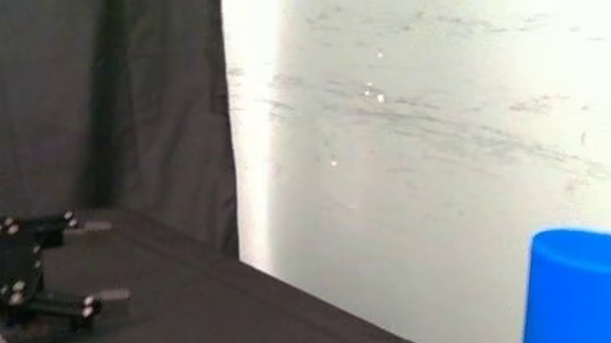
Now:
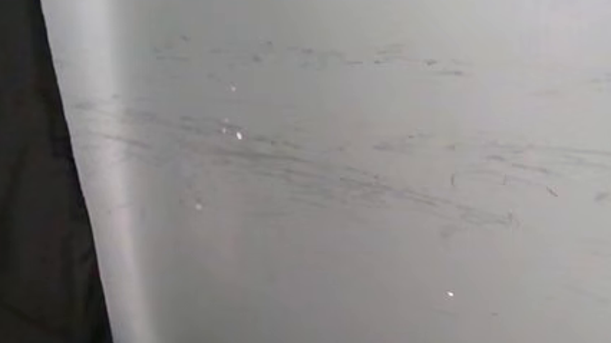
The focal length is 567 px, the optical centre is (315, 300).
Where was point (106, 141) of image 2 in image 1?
[253, 103]
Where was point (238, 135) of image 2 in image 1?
[380, 97]
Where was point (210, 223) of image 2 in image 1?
[343, 178]
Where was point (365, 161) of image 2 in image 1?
[499, 120]
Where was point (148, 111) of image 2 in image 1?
[296, 76]
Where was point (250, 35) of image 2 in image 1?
[402, 6]
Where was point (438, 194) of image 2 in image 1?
[567, 151]
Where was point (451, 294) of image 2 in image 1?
hidden
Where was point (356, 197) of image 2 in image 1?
[487, 154]
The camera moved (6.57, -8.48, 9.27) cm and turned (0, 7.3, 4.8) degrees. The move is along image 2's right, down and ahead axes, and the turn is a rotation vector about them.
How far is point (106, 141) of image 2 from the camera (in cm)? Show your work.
In image 1: (253, 103)
Lens distortion: small
With the camera's turn undone = (253, 103) rotated by (0, -7.3, -4.8) degrees = (162, 107)
Disparity in x = 162 − 106 = 56 px
Pixels from centre = 162 − 315 = -153 px
Depth = (focal length × move right − pixels from centre × move ahead) / disparity = (567 × 6.57 − (-153) × 9.27) / 56 = (3725.19 − (-1418.31)) / 56 = 5143.5 / 56 = 91.8 cm
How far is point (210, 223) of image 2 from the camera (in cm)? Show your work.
In image 1: (343, 178)
Lens distortion: small
With the camera's turn undone = (343, 178) rotated by (0, -7.3, -4.8) degrees = (260, 179)
Disparity in x = 260 − 210 = 50 px
Pixels from centre = 260 − 315 = -55 px
Depth = (focal length × move right − pixels from centre × move ahead) / disparity = (567 × 6.57 − (-55) × 9.27) / 50 = (3725.19 − (-509.85)) / 50 = 4235.04 / 50 = 84.7 cm
